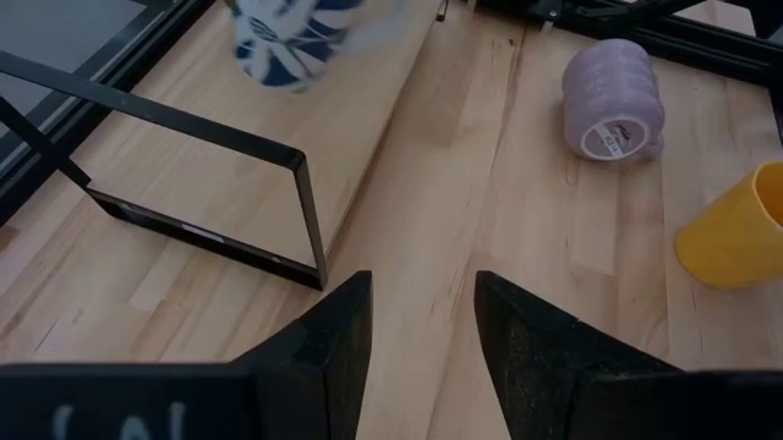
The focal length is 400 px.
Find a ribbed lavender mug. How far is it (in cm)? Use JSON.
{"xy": [612, 100], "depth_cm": 36.8}
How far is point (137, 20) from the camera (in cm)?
44.6
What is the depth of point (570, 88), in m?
0.42
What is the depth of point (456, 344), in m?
0.32
